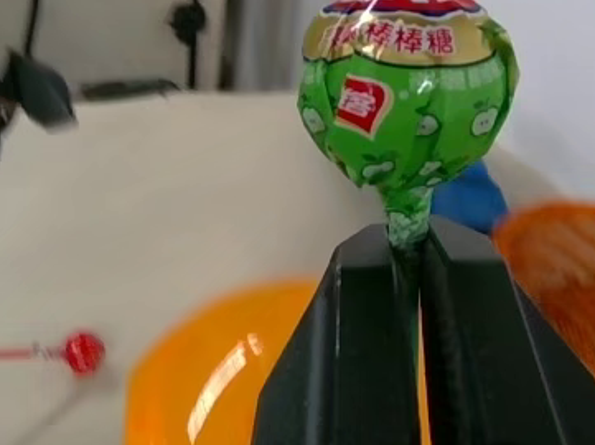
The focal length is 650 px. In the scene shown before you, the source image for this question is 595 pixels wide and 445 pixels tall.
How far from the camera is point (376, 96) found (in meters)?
0.08

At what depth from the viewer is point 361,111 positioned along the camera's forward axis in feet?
0.27

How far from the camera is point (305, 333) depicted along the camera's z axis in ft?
0.25

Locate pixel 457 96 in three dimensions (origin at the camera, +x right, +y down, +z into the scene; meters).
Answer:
(0.021, -0.016, 0.082)

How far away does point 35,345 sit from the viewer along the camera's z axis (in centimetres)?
42.7

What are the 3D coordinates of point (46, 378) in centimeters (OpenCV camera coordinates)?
(-14.8, 9.2, 41.0)

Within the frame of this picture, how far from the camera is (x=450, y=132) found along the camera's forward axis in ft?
0.27

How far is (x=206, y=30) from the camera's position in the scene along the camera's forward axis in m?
1.06

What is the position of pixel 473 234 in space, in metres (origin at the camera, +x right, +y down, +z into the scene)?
(0.025, 0.002, 0.091)

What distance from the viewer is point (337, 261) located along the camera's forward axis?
8.5cm

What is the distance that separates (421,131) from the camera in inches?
3.21

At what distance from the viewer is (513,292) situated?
75mm
